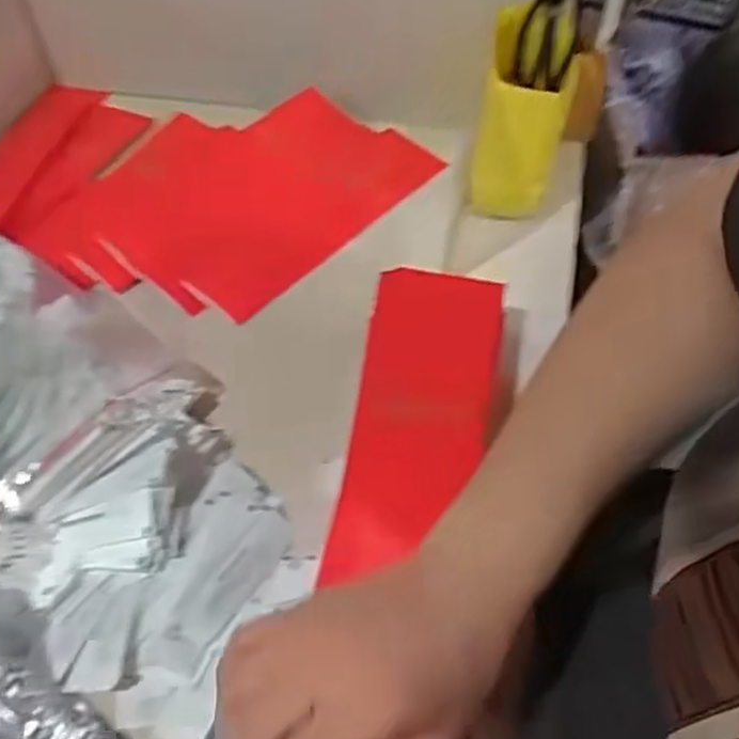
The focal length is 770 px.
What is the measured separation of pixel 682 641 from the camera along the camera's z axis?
0.277 metres

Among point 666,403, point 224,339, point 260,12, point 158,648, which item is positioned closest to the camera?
point 666,403

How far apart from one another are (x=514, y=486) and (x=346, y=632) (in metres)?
0.101

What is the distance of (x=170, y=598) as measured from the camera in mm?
444

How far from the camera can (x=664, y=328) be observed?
1.233 ft

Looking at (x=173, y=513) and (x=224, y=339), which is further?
(x=224, y=339)

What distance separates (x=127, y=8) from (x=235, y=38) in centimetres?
13.7

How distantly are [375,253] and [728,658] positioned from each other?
1.511ft

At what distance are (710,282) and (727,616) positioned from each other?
175 millimetres

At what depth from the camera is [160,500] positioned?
1.513 feet

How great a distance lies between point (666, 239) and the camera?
0.394m

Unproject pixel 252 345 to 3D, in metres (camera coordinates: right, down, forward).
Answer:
(-0.095, -0.018, 0.619)

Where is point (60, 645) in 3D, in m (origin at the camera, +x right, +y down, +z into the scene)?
(-0.184, 0.165, 0.435)

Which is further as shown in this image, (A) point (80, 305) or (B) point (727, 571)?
(A) point (80, 305)

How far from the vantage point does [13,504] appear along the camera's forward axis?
45.5 centimetres

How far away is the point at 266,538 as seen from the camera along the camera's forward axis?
0.478 metres

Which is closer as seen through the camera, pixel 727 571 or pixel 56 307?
pixel 727 571

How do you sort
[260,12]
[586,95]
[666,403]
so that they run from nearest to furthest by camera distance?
[666,403], [586,95], [260,12]

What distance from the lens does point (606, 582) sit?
1.260 ft

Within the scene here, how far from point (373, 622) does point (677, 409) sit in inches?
6.63

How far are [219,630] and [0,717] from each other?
4.96 inches

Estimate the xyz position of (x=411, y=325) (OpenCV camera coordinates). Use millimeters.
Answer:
(28, -29, 541)

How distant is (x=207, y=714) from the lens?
40.6 cm
